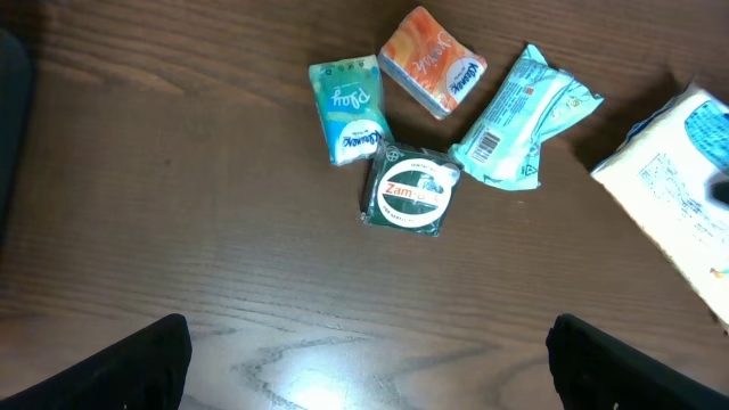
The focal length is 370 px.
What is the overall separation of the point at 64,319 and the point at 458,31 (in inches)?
15.51

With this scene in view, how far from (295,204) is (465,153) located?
0.468 feet

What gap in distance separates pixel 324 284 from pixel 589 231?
0.802 feet

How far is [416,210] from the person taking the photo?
0.28 meters

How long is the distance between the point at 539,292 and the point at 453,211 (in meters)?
0.11

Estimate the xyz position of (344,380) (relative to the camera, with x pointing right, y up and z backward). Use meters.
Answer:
(-0.019, -0.147, -0.308)

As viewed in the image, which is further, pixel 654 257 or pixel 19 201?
pixel 654 257

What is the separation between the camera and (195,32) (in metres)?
0.29

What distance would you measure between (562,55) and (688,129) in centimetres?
11.7

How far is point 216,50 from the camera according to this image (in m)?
0.29

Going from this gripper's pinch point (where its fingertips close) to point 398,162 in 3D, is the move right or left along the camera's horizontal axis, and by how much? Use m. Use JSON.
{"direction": "right", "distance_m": 0.023}

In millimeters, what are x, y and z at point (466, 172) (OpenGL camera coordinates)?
(86, 29, -320)

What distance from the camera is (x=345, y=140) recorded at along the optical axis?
0.27 meters

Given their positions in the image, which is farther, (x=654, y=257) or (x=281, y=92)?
(x=654, y=257)

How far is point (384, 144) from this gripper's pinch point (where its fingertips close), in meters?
0.19

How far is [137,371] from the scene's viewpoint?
79 mm

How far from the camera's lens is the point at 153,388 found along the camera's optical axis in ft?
0.28

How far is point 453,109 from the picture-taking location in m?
0.32

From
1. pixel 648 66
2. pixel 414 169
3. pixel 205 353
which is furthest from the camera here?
pixel 648 66

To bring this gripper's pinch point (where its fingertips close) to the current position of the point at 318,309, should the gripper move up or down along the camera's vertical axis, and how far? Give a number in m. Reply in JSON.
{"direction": "down", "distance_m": 0.052}

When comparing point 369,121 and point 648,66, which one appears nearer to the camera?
point 369,121

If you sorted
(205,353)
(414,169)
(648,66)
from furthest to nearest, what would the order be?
(648,66) > (205,353) > (414,169)

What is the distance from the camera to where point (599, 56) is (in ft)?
1.10

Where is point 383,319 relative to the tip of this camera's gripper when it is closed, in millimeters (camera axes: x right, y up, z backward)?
(14, -62, -217)

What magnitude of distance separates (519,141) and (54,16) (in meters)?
0.37

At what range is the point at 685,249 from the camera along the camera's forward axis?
0.32 metres

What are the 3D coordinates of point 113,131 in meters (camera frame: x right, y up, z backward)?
(-0.197, 0.058, -0.284)
